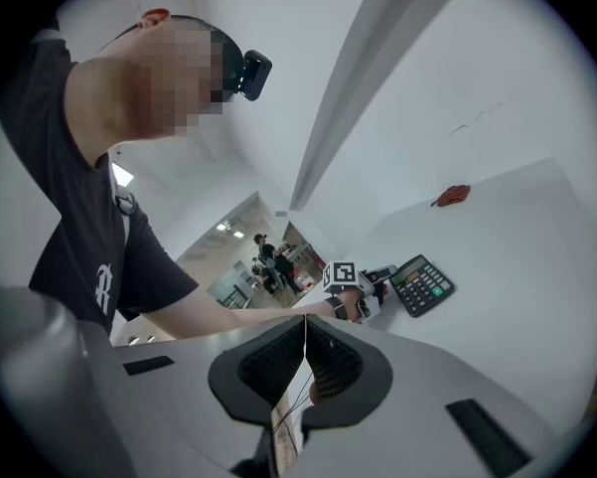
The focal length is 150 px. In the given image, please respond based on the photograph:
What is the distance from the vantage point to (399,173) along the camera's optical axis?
64.1 cm

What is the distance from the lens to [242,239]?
171.43 inches

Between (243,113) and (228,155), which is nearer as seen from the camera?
(243,113)

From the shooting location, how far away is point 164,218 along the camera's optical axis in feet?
6.438

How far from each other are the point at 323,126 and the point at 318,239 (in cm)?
168.0

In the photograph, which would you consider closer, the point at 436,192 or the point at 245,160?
the point at 436,192

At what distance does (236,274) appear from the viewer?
450.5 centimetres

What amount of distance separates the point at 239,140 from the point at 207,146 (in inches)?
23.02

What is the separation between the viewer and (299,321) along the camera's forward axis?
0.310ft

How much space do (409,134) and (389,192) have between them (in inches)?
14.47

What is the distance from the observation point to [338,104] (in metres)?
0.581

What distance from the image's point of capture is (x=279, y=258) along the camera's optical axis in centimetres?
291.1

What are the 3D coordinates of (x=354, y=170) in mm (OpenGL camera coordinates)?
(354, 440, -881)

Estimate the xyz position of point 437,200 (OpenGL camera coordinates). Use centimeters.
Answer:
(62.3, 17.7, -51.9)

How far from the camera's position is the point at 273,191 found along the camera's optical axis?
2.214m

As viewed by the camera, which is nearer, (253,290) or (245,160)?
(245,160)

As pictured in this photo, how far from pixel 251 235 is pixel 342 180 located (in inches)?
147.89

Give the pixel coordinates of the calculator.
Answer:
(423,284)
